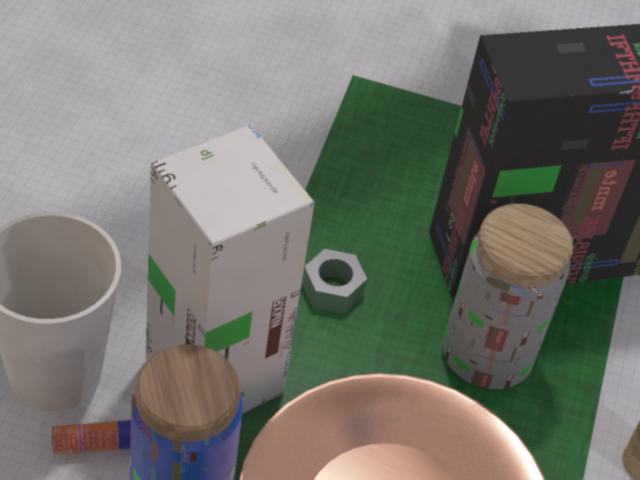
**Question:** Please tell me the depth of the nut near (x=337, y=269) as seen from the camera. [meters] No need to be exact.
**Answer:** 1.03 m

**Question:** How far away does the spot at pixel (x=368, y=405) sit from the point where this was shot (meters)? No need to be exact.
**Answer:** 0.95 m

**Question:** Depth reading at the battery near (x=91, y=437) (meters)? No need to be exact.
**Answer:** 0.91 m

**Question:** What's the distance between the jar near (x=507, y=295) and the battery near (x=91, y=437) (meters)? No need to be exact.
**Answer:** 0.28 m

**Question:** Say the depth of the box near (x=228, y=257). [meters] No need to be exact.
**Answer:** 0.81 m

